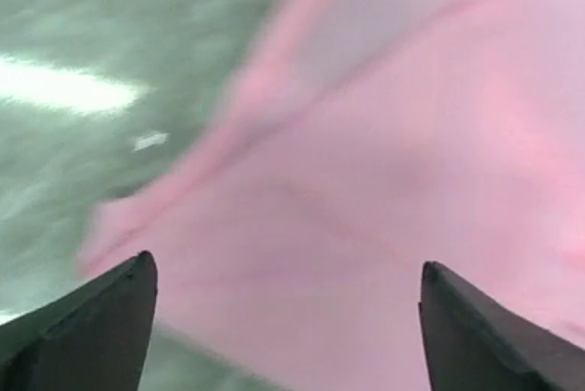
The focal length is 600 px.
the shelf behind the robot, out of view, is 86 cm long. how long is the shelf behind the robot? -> the shelf is 86 cm long.
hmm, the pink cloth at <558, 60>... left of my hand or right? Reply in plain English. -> From what I can see, right.
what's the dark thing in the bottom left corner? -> it's one of the gripper's fingers.
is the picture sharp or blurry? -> it's pretty blurry, with soft edges and little fine detail.
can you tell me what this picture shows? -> a blurry close-up of a pink cloth lying on a shiny grey-green surface, with two dark gripper fingers poking in at the bottom.
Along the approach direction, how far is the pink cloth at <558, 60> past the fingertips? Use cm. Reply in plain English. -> The pink cloth at <558, 60> is 16.9 centimetres ahead.
